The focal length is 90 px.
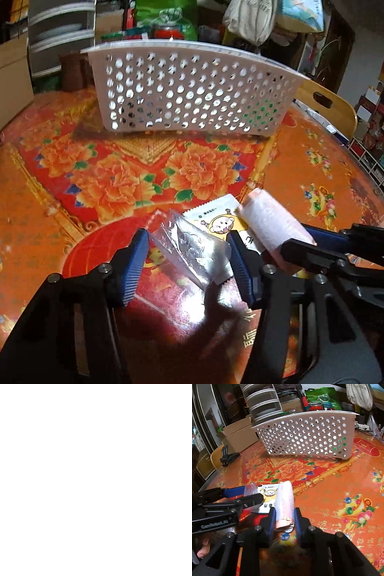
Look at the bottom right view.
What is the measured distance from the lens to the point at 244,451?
498 mm

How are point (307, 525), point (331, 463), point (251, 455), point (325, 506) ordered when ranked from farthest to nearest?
point (251, 455) > point (331, 463) > point (325, 506) > point (307, 525)

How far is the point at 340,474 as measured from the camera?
0.177 m

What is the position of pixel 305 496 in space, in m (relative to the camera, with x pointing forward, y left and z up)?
(0.163, -0.032, -0.029)

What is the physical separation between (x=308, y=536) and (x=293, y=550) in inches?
2.31

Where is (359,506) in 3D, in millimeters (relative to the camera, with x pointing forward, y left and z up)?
(115, -119, -40)

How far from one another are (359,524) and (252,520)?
0.593 ft

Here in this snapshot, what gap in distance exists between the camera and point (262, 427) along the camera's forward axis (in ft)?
0.743

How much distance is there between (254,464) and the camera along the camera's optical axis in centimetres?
31.5

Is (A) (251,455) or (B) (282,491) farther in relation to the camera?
(A) (251,455)

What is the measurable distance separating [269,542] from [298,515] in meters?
0.046

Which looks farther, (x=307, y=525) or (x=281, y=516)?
(x=281, y=516)

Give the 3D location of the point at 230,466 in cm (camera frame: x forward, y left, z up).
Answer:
(38.8, 27.9, 6.8)

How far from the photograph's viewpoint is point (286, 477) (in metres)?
0.216

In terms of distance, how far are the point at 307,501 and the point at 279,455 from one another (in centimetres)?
21.3

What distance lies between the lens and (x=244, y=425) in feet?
1.585

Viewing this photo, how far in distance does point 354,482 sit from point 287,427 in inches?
7.52

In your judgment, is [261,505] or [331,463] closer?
[261,505]

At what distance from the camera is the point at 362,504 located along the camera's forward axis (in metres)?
0.114

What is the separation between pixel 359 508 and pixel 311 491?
95mm

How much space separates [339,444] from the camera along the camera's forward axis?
17.6cm

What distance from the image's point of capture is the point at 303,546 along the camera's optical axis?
6.0 cm

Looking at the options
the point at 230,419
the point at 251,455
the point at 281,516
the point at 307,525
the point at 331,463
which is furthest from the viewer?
the point at 230,419
